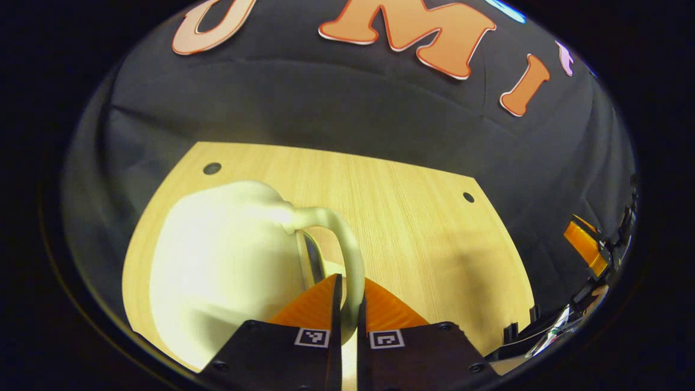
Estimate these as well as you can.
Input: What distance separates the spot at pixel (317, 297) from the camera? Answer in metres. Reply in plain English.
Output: Seen from the camera, the spot at pixel (317, 297) lies at a depth of 0.103 metres.
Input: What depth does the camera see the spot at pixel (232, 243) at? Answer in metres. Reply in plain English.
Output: The distance from the camera to the spot at pixel (232, 243) comes out to 0.152 metres.
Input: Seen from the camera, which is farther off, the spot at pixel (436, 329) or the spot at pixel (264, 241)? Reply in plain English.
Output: Of the spot at pixel (436, 329) and the spot at pixel (264, 241), the more distant from the viewpoint is the spot at pixel (264, 241).
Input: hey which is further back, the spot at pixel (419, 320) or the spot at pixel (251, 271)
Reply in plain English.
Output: Looking at the spot at pixel (419, 320) and the spot at pixel (251, 271), the one further back is the spot at pixel (251, 271).
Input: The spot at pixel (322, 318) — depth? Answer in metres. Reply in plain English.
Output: The spot at pixel (322, 318) sits 0.081 metres from the camera.
